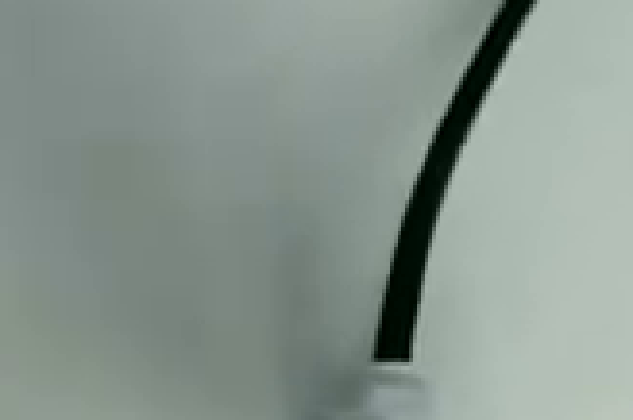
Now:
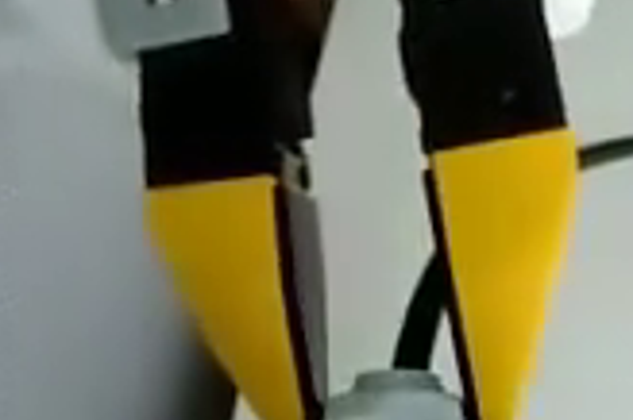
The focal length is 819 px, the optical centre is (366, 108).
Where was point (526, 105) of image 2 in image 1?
moved
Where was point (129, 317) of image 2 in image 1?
out of view
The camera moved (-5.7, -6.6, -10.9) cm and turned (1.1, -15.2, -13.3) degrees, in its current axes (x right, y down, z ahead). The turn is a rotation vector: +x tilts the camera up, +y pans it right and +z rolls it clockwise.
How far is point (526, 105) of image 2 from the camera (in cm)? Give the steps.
In image 1: it moved, so can't triangulate
Depth ≈ 11.4 cm
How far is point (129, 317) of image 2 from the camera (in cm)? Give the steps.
In image 1: out of view, so can't triangulate
Depth ≈ 32.3 cm
